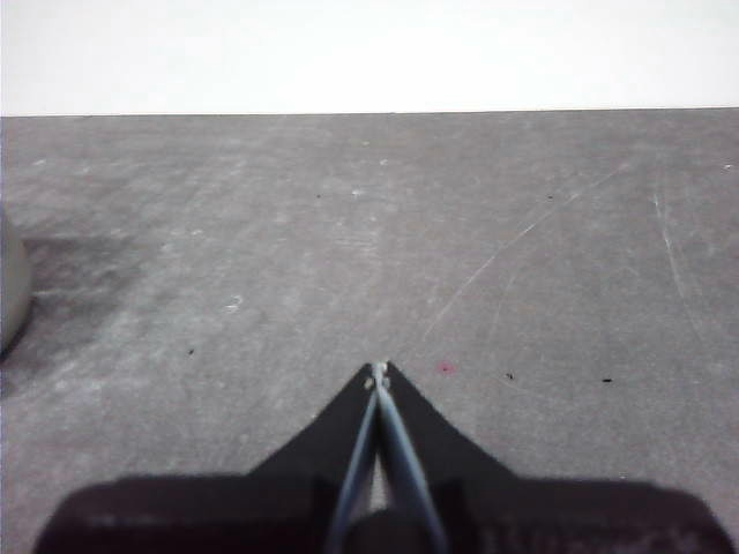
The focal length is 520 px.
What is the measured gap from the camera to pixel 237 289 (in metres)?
0.384

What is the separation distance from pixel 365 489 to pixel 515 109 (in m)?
0.709

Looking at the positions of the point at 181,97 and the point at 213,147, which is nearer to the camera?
the point at 213,147

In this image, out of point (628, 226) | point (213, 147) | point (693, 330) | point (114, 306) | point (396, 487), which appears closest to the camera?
point (396, 487)

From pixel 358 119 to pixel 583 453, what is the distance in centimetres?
57.8

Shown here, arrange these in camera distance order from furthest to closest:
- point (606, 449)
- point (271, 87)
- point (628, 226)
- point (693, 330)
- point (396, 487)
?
point (271, 87)
point (628, 226)
point (693, 330)
point (606, 449)
point (396, 487)

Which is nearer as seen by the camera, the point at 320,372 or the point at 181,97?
the point at 320,372

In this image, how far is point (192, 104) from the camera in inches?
30.85

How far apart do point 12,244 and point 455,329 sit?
284mm

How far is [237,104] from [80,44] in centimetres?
23.5

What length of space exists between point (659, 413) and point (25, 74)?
3.053 feet

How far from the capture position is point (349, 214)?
0.480m

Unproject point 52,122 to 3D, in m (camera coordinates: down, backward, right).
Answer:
(-0.229, -0.785, -0.490)

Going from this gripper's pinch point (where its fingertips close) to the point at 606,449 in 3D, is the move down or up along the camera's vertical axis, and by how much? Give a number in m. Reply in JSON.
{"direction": "down", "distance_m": 0.059}

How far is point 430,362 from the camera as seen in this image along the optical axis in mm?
309

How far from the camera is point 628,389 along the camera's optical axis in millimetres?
284

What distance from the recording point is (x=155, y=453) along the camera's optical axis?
0.264 m

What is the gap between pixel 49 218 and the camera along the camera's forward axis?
499 millimetres

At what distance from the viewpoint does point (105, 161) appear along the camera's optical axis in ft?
2.055

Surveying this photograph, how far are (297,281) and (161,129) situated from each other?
460 millimetres

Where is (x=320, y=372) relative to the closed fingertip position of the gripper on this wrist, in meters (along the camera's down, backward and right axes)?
(0.031, -0.174, -0.034)

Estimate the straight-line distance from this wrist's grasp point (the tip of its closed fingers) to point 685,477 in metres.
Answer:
0.187

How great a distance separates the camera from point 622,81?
2.276 ft

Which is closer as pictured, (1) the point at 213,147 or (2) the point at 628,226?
(2) the point at 628,226

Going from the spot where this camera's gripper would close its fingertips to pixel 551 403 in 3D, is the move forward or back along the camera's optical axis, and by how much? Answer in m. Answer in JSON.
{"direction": "forward", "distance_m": 0.146}

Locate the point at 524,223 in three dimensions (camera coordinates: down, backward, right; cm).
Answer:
(-4.5, -44.8, 12.6)

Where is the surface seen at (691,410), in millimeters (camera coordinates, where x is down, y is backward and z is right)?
(70, -271, 162)
